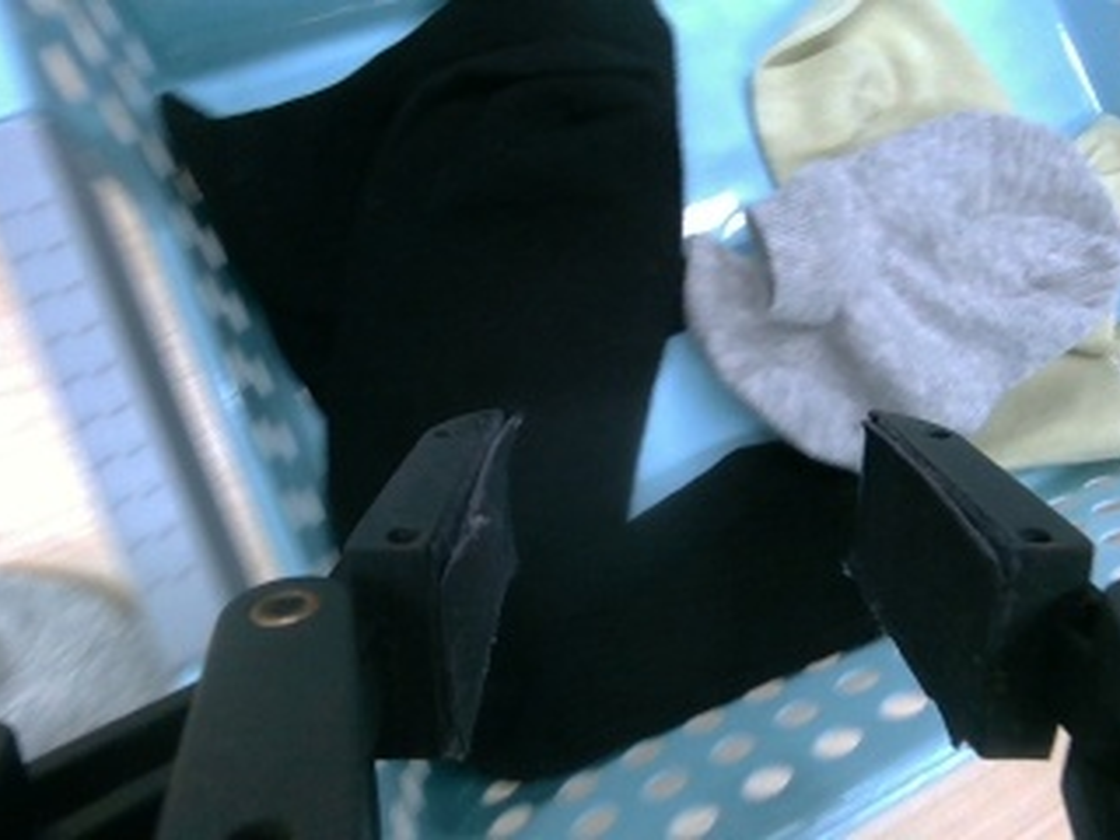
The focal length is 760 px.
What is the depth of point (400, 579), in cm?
7.0
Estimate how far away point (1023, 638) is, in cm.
7.2
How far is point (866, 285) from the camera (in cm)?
19.7
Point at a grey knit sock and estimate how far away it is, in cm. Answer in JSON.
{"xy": [936, 271], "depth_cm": 20.4}
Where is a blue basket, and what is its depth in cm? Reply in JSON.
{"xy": [789, 761], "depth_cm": 13.7}
